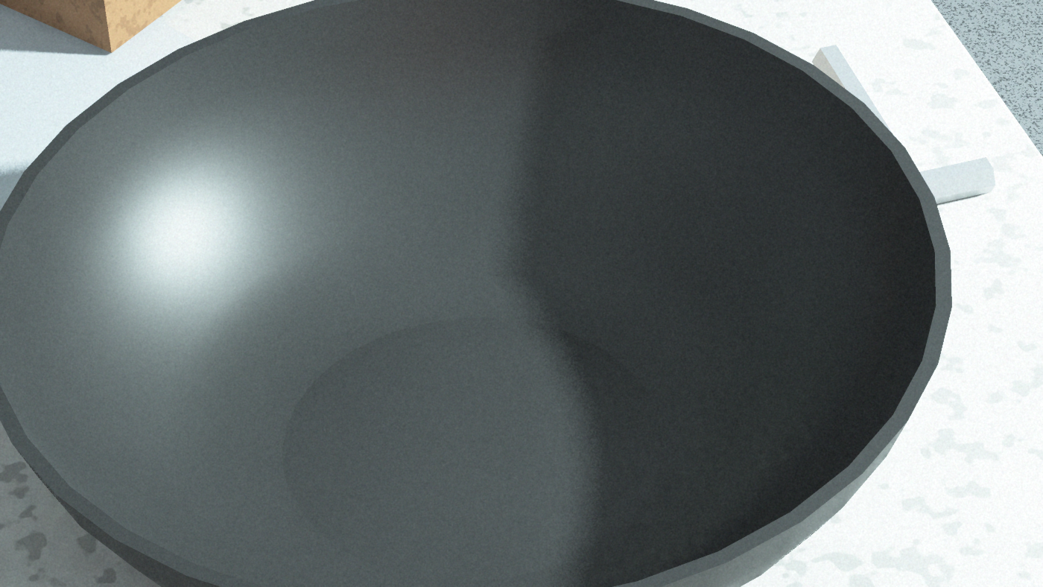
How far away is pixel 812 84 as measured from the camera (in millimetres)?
644

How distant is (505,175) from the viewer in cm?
67.7

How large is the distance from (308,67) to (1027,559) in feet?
0.60

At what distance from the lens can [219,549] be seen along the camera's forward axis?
0.60 m

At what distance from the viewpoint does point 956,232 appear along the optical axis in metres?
0.69

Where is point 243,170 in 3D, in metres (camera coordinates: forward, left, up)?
(0.666, 0.058, 0.026)

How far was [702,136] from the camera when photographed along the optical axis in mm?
664

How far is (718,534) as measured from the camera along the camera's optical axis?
0.60 meters

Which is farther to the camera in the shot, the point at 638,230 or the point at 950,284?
the point at 638,230

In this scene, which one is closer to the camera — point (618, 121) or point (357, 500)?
point (357, 500)

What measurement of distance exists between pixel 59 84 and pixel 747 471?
206 millimetres

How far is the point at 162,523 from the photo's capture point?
603 mm

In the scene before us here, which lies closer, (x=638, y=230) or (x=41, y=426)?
(x=41, y=426)

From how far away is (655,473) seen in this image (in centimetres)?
62.7

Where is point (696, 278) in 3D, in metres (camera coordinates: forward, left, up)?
(0.658, -0.036, 0.003)

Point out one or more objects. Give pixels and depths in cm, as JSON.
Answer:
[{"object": "bowl", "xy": [468, 300], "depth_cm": 66.7}]

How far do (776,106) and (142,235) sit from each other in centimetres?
13.2

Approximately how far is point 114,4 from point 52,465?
0.18 metres
